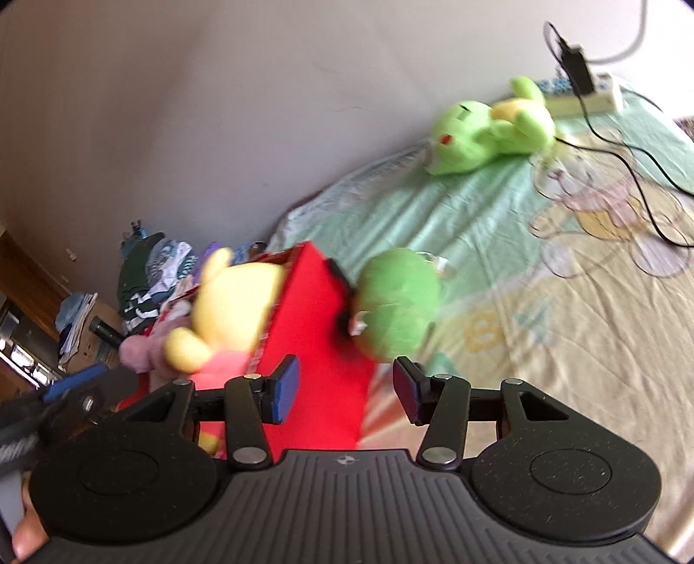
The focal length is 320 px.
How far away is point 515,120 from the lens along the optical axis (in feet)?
0.961

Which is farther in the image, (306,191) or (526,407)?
(306,191)

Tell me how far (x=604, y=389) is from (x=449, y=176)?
1.113 ft

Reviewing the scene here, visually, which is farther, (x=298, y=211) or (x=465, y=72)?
(x=298, y=211)

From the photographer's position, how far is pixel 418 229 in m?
0.392

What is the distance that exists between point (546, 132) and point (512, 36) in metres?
0.236

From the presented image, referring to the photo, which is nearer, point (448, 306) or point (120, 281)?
point (448, 306)

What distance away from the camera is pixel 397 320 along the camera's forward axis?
0.216 m

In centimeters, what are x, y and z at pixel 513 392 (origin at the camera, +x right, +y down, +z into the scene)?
(4.6, 3.0, 7.8)

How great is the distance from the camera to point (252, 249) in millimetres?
744

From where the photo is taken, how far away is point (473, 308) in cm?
27.5

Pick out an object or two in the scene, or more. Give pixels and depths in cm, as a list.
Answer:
- round green plush (394, 304): 22.4 cm
- pale green printed sheet (521, 304): 24.5 cm

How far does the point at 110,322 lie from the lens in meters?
1.027

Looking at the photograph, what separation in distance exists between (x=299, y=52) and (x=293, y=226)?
1.115 ft

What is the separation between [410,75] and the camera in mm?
460

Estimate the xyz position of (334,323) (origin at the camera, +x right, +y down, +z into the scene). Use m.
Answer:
(-0.012, 0.033, 0.266)

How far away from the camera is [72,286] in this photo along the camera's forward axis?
1676 mm

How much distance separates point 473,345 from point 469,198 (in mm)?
199
